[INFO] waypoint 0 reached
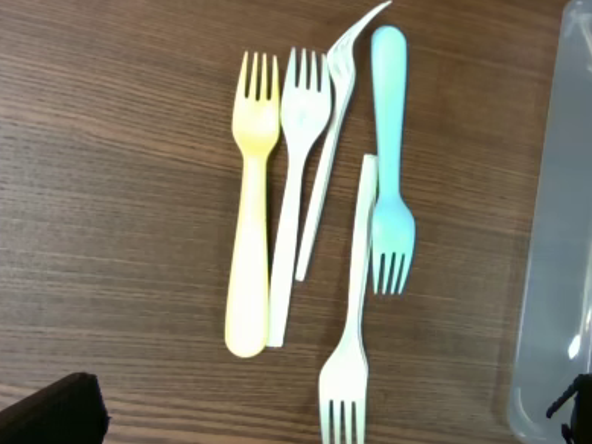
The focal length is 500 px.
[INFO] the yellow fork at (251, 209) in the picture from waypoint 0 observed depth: 10.4 inches
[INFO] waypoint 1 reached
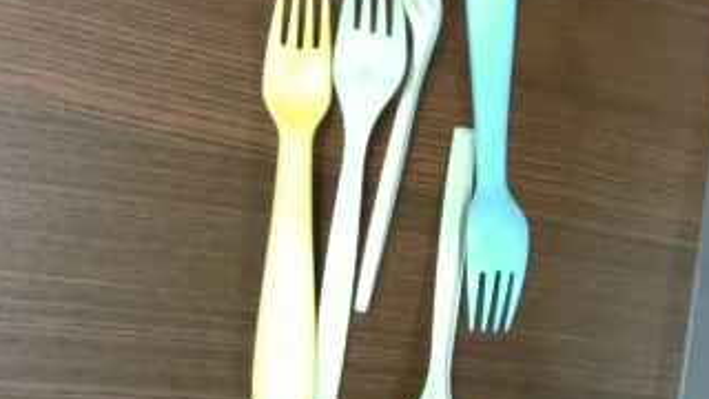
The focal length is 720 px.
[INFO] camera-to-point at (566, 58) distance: 11.8 inches
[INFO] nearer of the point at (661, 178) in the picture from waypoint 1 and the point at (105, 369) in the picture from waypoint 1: the point at (105, 369) in the picture from waypoint 1
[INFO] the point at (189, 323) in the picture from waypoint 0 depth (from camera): 10.1 inches
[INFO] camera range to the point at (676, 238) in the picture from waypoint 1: 11.6 inches
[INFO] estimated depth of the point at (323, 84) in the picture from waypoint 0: 10.9 inches
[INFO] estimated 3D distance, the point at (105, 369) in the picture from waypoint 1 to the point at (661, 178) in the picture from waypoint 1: 9.1 inches
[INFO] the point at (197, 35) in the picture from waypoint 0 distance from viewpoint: 10.9 inches
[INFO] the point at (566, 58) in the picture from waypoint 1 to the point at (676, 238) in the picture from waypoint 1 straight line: 3.5 inches
